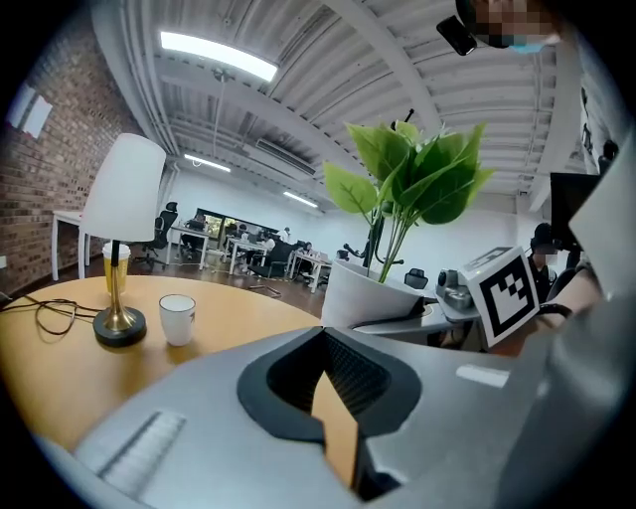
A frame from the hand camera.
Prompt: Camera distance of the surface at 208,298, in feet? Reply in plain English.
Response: The depth is 1.5 feet.

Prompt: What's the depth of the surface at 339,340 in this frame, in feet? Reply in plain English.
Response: Around 0.3 feet.

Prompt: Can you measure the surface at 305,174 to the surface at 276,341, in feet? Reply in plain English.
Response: Just about 12.2 feet.

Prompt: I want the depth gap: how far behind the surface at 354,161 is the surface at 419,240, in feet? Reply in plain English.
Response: Looks like 1.7 feet.

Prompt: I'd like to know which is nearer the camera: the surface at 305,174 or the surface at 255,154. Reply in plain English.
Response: The surface at 255,154 is closest.

